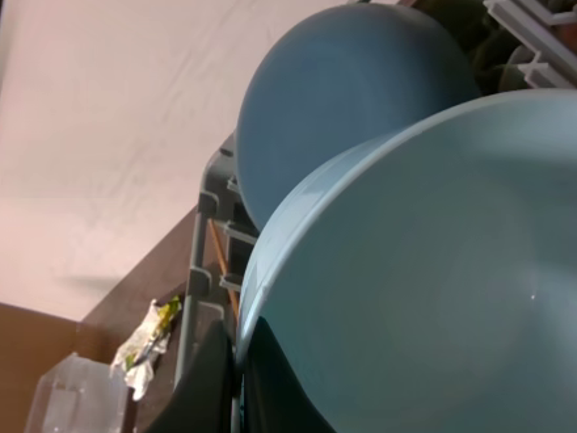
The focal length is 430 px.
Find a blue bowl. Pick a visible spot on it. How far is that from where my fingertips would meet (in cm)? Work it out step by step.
Where the fingertips would meet: at (228, 355), depth ≈ 9.5 cm
Blue bowl: at (362, 71), depth ≈ 25.2 cm
Ahead = object depth - fingertip depth = 25.2 - 9.5 = 15.7 cm
Right of the fingertips ≈ 7.9 cm
Down from the fingertips ≈ -11.1 cm
Straight-line distance = sqrt(ahead^2 + right^2 + down^2) = sqrt(15.7^2 + 7.9^2 + (-11.1)^2) = 20.8 cm
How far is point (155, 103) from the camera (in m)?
0.594
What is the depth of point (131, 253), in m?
0.958
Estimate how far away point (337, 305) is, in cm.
13.5
